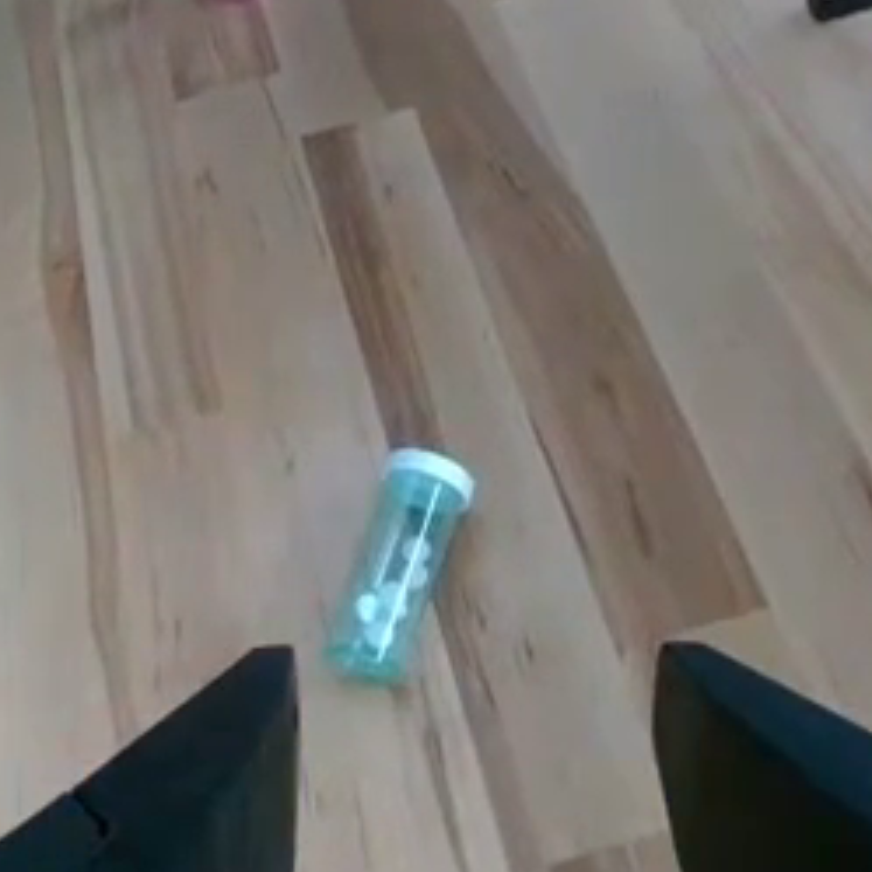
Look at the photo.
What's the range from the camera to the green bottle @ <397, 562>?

About 319 millimeters

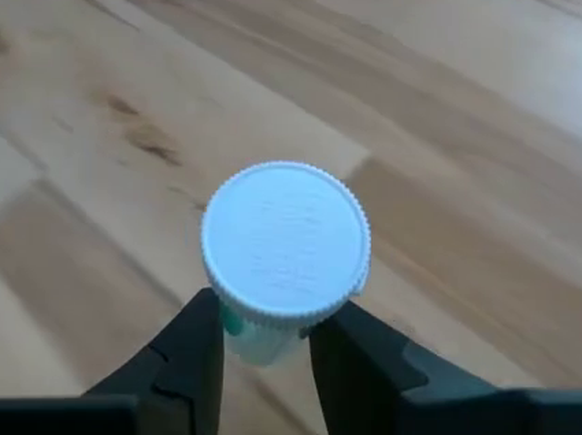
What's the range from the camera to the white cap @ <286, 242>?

About 71 millimeters

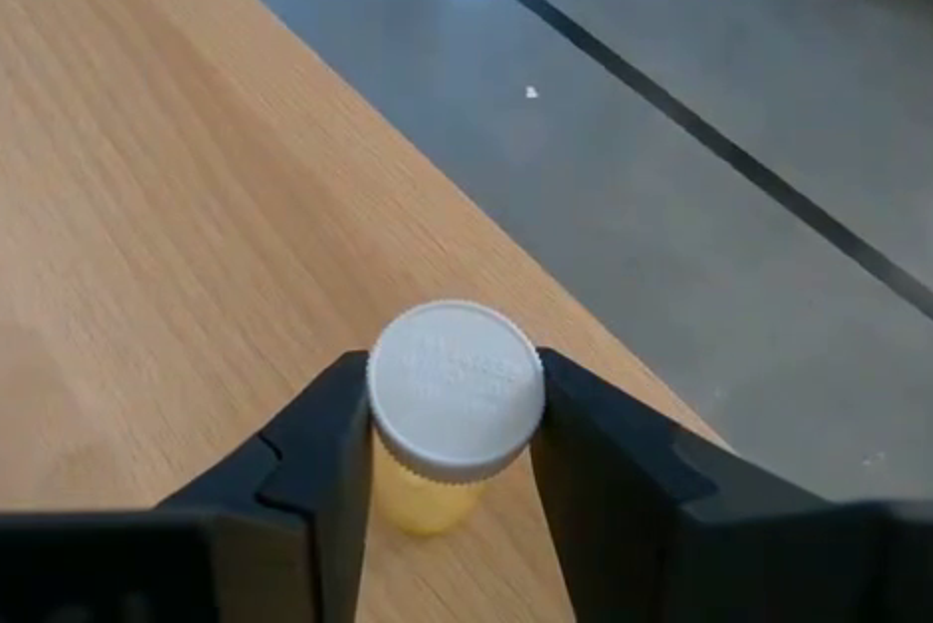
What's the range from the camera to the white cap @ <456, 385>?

About 93 millimeters

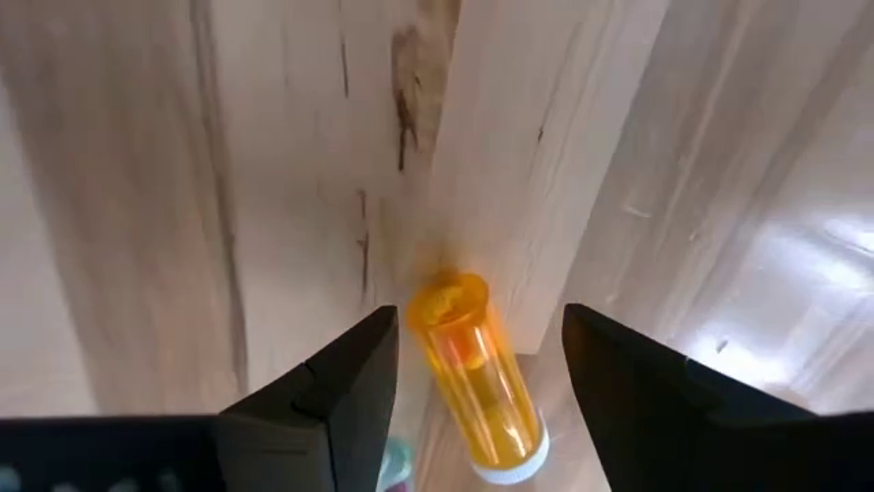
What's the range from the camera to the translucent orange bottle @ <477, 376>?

About 121 millimeters

